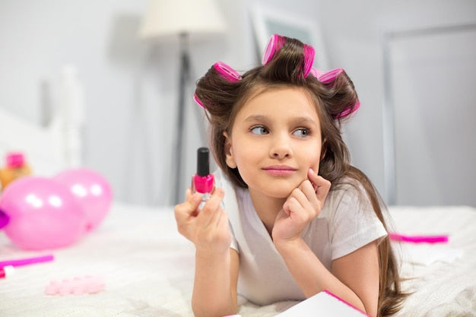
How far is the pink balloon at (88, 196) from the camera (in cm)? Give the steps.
Edges: (62, 171), (98, 225)
Actual span ~ 19.9 cm
Span in pixels = sqrt((98 - 62)**2 + (225 - 171)**2) = 65 px
Focal length ~ 530 px
Depth = focal length * actual span / span in pixels = 530 * 19.9 / 65 = 162.3 cm
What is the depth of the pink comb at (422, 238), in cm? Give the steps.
Edges: (389, 237), (448, 239)
Actual span ~ 14.9 cm
Span in pixels = sqrt((448 - 389)**2 + (239 - 237)**2) = 59 px
Depth = focal length * actual span / span in pixels = 530 * 14.9 / 59 = 133.8 cm
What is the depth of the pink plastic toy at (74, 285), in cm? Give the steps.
Edges: (45, 288), (105, 283)
Actual span ~ 11.9 cm
Span in pixels = sqrt((105 - 45)**2 + (288 - 283)**2) = 60 px
Depth = focal length * actual span / span in pixels = 530 * 11.9 / 60 = 105.1 cm
